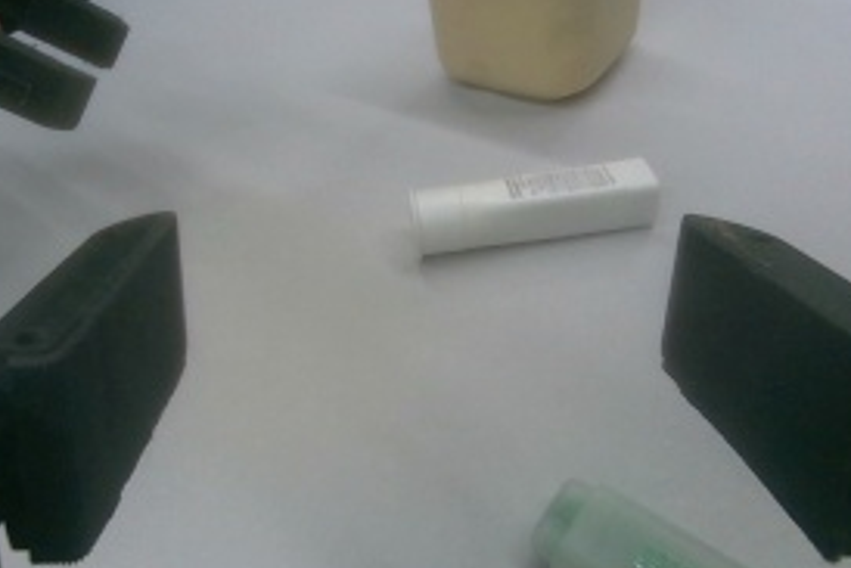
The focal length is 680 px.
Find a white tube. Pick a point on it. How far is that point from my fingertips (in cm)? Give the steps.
Where the fingertips would meet: at (415, 244), depth ~ 11.2 cm
White tube: at (597, 197), depth ~ 24.0 cm
Forward = object depth - fingertip depth = 24.0 - 11.2 = 12.8 cm
Right of the fingertips ~ 7.5 cm
Down from the fingertips ~ -0.9 cm
Straight-line distance = sqrt(forward**2 + right**2 + down**2) = sqrt(12.8**2 + 7.5**2 + (-0.9)**2) = 14.9 cm
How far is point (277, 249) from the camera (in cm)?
27.4
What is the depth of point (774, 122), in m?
0.285
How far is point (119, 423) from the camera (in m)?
0.076
